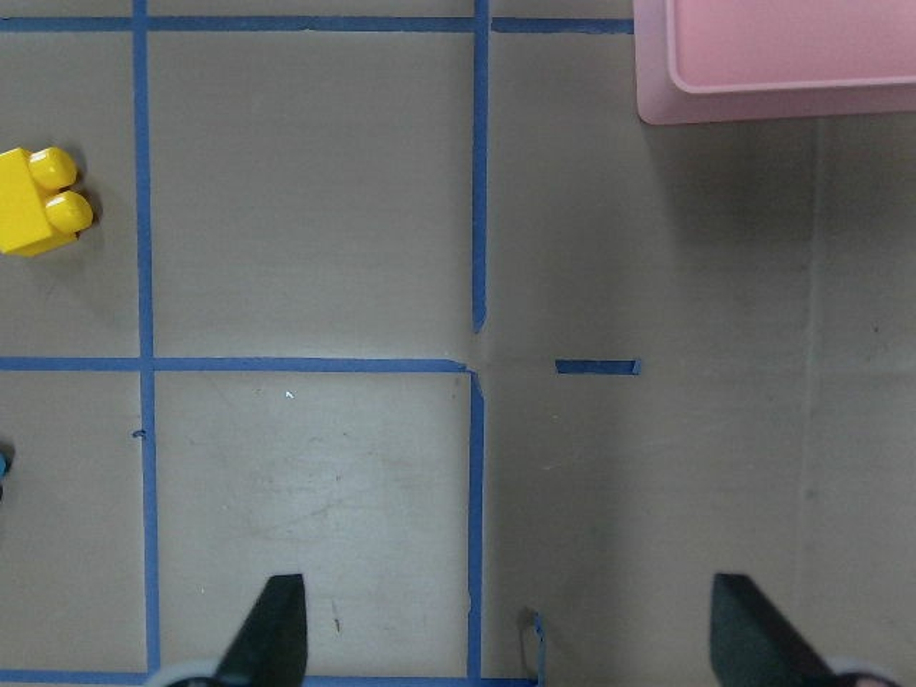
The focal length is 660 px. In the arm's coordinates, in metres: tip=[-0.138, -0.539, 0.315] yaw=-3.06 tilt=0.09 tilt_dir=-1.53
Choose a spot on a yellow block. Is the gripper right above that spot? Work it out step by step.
Yellow block: pixel (39, 201)
Going straight down, the gripper lands at: (481, 414)
Error right in the picture ≈ -0.294 m
Error up in the picture ≈ 0.155 m
Picture right, in the arm's axes = (cos(yaw), sin(yaw)) = (cos(-3.06), sin(-3.06)) = (-0.997, -0.082)
Picture up, in the arm's axes = (-sin(yaw), cos(yaw)) = (0.082, -0.997)
Move = error right * picture right + error up * picture up = -0.294 * (-0.997, -0.082) + 0.155 * (0.082, -0.997) = (0.306, -0.130) m
Goal = tip + move = (-0.138, -0.539) + (0.306, -0.130) = (0.168, -0.669) m
Length of the move = sqrt(0.306^2 + (-0.130)^2) = 0.332 m
Lined up (within 0.02 m)? 0.332 >= 0.02, so no
